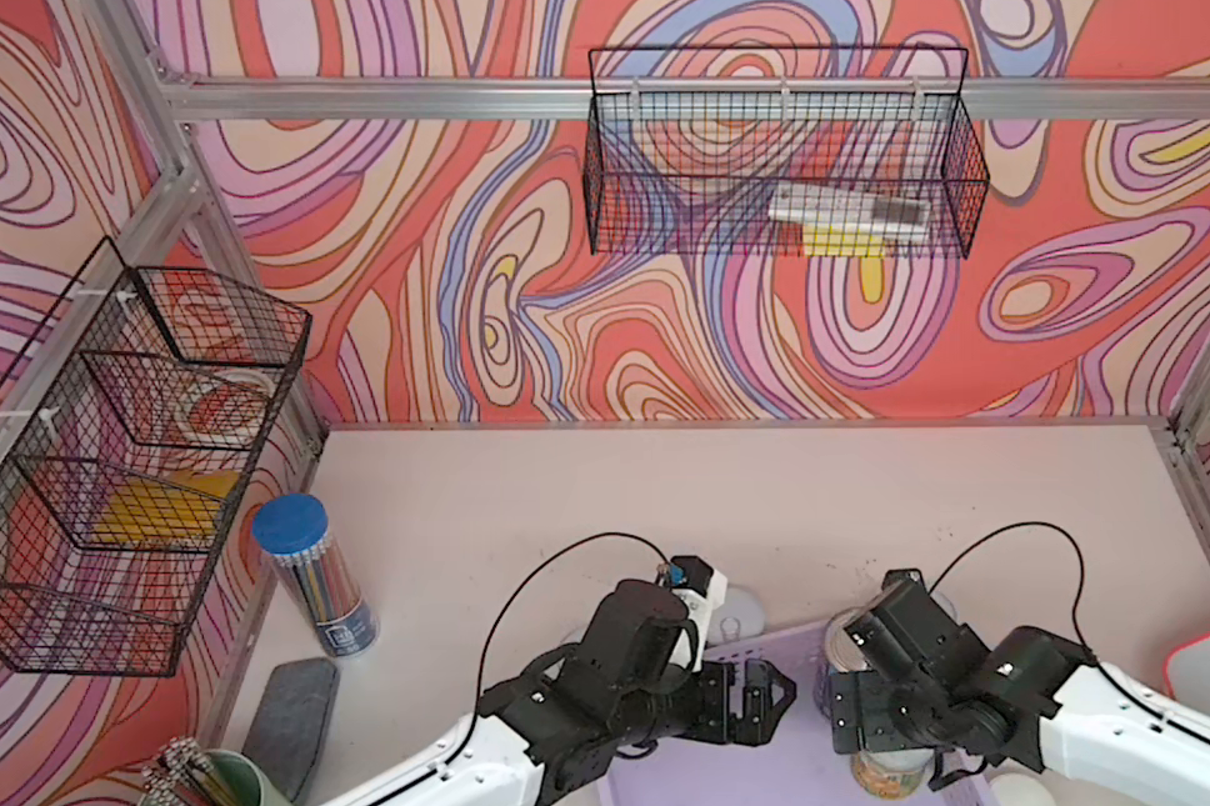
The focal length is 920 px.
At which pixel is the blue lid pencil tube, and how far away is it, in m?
(349, 625), 0.971 m
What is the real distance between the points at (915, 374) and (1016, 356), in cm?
13.0
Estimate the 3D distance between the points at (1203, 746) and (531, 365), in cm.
90.9
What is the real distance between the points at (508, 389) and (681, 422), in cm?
23.8
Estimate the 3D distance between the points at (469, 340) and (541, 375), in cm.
10.2
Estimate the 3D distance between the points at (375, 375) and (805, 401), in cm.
57.3
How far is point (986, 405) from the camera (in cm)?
125.2
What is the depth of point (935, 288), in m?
1.115
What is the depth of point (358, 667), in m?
1.019
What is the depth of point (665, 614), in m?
0.646
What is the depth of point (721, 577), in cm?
77.2
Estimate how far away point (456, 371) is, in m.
1.196
